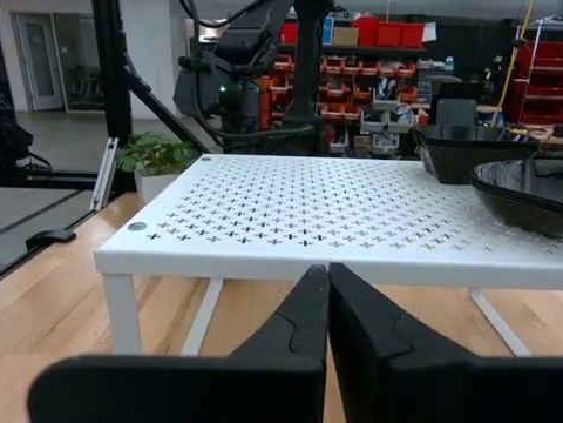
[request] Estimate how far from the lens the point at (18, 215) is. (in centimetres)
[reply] 233.7 cm
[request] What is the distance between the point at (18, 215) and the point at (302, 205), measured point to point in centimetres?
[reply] 263.7 cm
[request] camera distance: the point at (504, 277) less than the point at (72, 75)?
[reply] yes
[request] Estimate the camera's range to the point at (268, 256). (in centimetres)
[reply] 19.6 cm
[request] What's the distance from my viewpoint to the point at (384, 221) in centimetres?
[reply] 24.5 cm
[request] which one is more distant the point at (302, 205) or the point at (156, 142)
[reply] the point at (156, 142)
